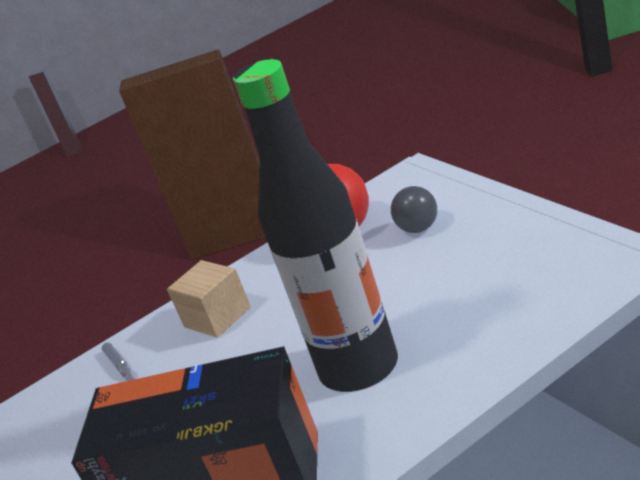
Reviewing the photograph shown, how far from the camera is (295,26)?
4426mm

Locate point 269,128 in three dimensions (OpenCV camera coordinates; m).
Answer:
(-0.030, -0.067, 0.557)

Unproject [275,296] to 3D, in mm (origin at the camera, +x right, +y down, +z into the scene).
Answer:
(-37, 47, 773)

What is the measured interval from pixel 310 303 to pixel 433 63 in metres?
3.081

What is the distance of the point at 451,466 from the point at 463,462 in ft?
0.039

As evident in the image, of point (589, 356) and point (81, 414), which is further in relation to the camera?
point (589, 356)

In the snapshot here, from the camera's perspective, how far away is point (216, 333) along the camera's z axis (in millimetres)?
743

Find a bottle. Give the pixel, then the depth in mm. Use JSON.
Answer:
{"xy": [315, 240], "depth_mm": 581}

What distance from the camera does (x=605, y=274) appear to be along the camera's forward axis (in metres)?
0.674

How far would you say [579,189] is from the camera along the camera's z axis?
2.545m

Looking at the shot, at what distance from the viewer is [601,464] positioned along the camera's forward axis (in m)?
0.819

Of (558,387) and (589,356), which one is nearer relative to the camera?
(589,356)

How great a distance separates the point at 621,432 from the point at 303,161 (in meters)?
0.443

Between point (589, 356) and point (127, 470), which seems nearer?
point (127, 470)

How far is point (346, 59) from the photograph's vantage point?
3.871 m

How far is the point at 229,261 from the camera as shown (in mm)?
2759

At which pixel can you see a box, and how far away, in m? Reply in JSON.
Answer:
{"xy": [202, 424], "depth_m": 0.540}

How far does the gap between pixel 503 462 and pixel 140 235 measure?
2349 mm

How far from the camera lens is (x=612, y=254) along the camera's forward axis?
691 millimetres
